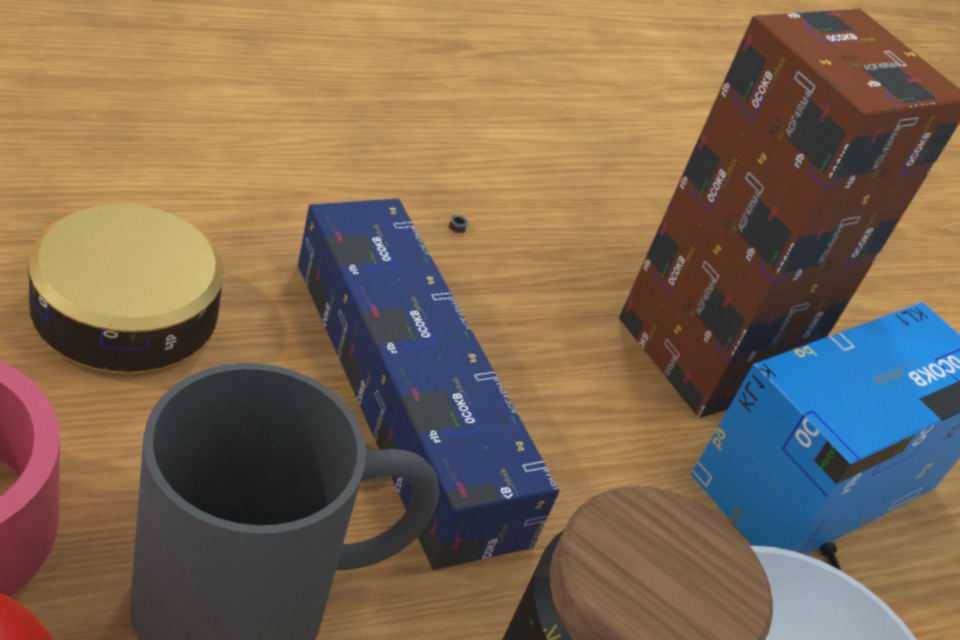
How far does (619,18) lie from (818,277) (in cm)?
41.2

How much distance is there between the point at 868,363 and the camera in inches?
21.13

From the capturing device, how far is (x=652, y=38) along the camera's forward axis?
89.4 cm

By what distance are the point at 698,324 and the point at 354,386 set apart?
174mm

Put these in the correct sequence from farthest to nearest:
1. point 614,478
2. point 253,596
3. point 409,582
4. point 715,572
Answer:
point 614,478 → point 409,582 → point 253,596 → point 715,572

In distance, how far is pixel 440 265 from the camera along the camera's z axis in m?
0.64

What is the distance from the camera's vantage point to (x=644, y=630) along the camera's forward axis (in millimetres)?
326

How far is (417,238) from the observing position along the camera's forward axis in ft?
1.91

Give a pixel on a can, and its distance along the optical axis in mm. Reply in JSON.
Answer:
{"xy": [124, 288], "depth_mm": 518}

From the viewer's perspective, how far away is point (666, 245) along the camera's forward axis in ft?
1.96

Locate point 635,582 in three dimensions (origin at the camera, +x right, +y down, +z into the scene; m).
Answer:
(0.045, 0.075, 0.337)

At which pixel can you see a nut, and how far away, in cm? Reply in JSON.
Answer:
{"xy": [458, 224], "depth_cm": 66.0}

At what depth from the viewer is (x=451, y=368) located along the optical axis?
0.52 m

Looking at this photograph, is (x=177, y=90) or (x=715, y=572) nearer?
(x=715, y=572)

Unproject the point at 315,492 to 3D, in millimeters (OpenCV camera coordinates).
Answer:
(-63, 66, 449)

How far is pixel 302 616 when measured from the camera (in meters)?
0.42

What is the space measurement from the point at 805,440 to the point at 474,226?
24.4cm

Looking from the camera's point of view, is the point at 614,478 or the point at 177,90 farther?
the point at 177,90

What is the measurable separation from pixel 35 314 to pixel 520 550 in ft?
0.78
